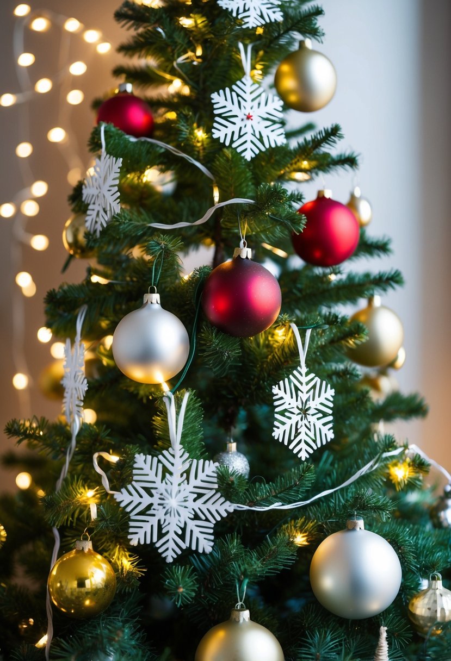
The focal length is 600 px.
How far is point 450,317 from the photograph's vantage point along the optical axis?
1.27 meters

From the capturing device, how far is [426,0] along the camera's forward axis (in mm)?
1242

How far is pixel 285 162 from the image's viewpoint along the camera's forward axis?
823 millimetres

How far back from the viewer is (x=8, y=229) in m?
1.24

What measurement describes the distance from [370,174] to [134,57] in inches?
22.0

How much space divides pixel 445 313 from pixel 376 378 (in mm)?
279

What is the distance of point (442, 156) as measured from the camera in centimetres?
126

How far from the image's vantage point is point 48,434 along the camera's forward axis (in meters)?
0.80

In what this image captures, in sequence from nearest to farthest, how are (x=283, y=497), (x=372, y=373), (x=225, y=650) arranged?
1. (x=225, y=650)
2. (x=283, y=497)
3. (x=372, y=373)

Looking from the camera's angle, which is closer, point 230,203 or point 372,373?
point 230,203

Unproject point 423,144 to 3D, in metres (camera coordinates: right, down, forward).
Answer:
(0.42, -0.39, 1.27)

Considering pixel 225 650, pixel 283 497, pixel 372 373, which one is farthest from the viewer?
pixel 372 373

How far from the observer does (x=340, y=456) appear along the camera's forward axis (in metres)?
0.89

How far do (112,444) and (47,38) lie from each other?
0.91 meters

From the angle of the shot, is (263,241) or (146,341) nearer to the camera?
(146,341)

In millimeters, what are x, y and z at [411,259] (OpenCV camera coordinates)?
(396, -152, 1281)

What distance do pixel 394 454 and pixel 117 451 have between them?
364 millimetres

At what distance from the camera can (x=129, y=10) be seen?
87 centimetres

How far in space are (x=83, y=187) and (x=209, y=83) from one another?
0.23 meters

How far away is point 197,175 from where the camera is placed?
857mm

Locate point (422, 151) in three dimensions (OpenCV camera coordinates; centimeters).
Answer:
(42, -38, 127)

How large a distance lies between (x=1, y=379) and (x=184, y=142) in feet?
2.34

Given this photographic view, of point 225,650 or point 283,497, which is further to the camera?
point 283,497
